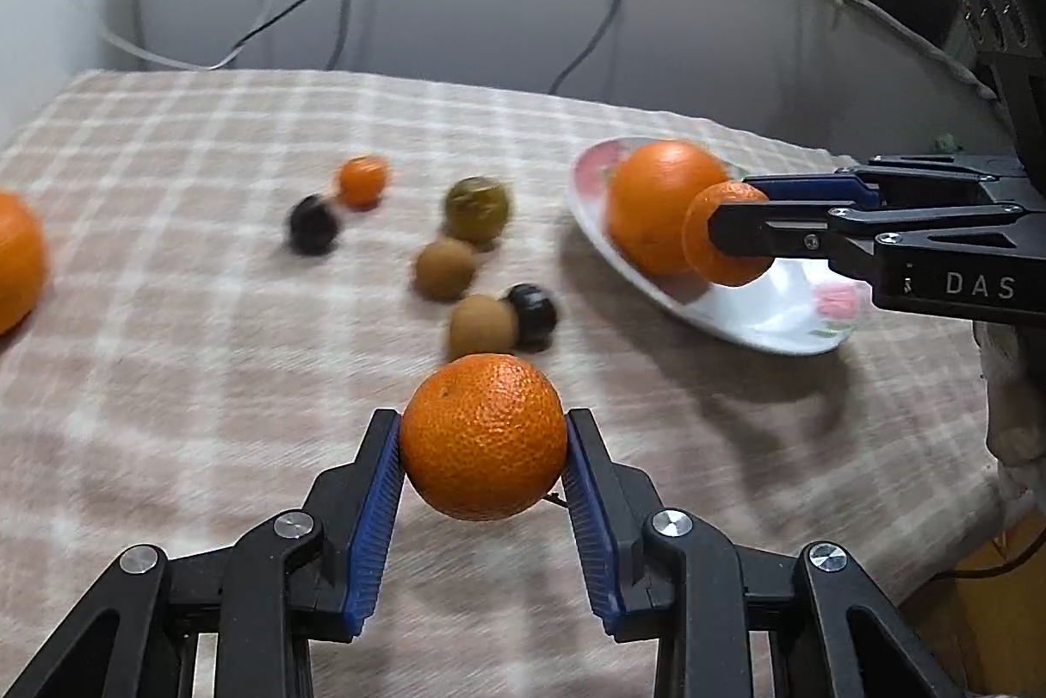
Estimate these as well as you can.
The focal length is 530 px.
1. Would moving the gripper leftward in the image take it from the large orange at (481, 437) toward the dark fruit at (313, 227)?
Yes
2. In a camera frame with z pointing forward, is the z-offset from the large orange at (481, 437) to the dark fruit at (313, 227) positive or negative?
Positive
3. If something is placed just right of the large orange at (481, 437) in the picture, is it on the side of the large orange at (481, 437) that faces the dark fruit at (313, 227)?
No
